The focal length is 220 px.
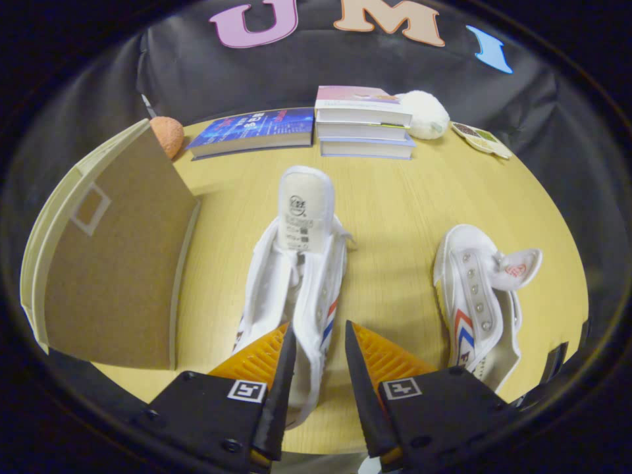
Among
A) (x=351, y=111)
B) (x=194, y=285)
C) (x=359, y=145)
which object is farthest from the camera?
(x=359, y=145)

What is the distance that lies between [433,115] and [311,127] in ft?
0.840

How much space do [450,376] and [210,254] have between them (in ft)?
0.875

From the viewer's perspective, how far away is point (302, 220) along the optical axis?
14.5cm

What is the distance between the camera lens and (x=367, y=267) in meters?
0.229

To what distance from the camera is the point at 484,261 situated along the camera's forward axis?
0.150 m

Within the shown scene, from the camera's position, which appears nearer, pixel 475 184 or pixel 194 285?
pixel 194 285

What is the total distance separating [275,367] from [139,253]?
17.6 centimetres

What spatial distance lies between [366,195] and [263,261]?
198 millimetres

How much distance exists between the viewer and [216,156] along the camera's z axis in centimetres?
37.4

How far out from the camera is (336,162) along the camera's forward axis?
0.343m

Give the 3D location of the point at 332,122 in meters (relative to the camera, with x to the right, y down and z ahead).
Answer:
(0.025, -0.221, 0.316)

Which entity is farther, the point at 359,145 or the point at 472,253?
the point at 359,145

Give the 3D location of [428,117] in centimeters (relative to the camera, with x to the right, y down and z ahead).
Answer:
(22.8, -28.6, 33.5)

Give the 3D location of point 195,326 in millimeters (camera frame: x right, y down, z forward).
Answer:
(-134, 110, 191)

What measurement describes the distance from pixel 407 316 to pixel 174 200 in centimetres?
31.2

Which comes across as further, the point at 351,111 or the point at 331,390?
the point at 351,111

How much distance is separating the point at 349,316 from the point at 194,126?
2.452 feet

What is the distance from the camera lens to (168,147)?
35.7 centimetres

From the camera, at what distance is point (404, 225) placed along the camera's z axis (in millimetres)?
263

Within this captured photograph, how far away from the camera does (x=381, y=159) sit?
0.349 m

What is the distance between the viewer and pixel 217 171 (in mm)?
344

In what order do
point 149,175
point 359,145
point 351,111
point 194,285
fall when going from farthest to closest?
point 359,145 > point 351,111 > point 194,285 > point 149,175
